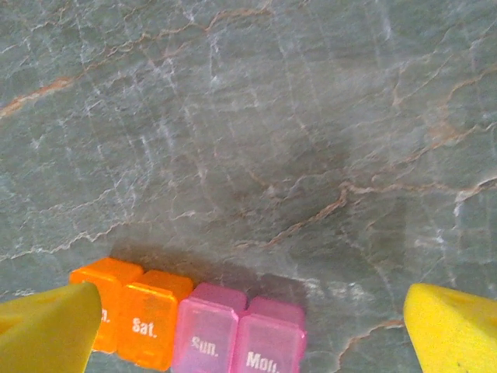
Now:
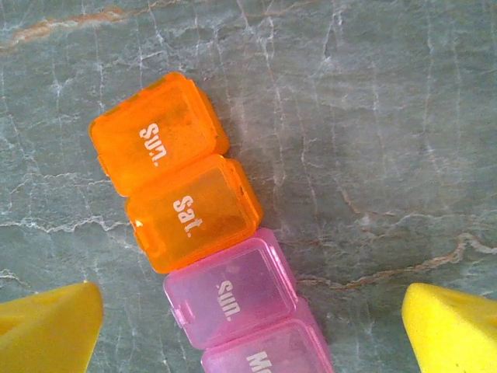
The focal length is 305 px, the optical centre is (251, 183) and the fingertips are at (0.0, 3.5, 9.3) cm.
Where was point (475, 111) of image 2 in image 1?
[326, 90]
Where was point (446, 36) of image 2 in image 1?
[291, 41]
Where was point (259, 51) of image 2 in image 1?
[167, 84]
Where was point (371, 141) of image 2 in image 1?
[260, 129]
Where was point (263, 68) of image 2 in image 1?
[172, 95]
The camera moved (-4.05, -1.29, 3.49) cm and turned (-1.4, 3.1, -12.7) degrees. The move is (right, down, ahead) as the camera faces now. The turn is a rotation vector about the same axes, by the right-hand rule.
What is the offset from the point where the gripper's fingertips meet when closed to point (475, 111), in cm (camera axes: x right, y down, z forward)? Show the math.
Same point in image 1: (326, 90)
Lens distortion: small
With the camera's turn undone = (326, 90) rotated by (1.4, -3.1, 12.7) degrees = (329, 100)
Parallax in x = 329 - 475 = -146 px
Pixels from centre = 329 - 251 = 78 px
Depth = (focal length * move right - pixels from centre * move ahead) / parallax = (305 * (-4.05) - 78 * 3.49) / (-146) = (-1235.25 - 272.22) / (-146) = -1507.47 / (-146) = 10.3 cm
Right of the camera ≈ 7.7 cm
Down from the camera ≈ -2.5 cm
From the fingertips = (right, down, depth) - fingertips = (7.7, -2.5, 10.3) - (0.0, 3.5, 9.3) = (7.7, -6.0, 1.0) cm
Is that point where the fingertips would close? no
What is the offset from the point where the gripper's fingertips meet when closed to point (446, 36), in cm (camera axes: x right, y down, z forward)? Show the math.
Same point in image 1: (291, 41)
Lens distortion: small
With the camera's turn undone = (291, 41) rotated by (1.4, -3.1, 12.7) degrees = (306, 44)
Parallax in x = 306 - 446 = -140 px
Pixels from centre = 306 - 251 = 55 px
Depth = (focal length * move right - pixels from centre * move ahead) / parallax = (305 * (-4.05) - 55 * 3.49) / (-140) = (-1235.25 - 191.95) / (-140) = -1427.2 / (-140) = 10.2 cm
Right of the camera = (x - centre x) * depth / focal length = (446 - 251) * 10.2 / 305 = 6.5 cm
Down from the camera = (y - centre y) * depth / focal length = (36 - 183) * 10.2 / 305 = -4.9 cm
From the fingertips = (right, down, depth) - fingertips = (6.5, -4.9, 10.2) - (0.0, 3.5, 9.3) = (6.5, -8.4, 0.9) cm
Is that point where the fingertips would close? no
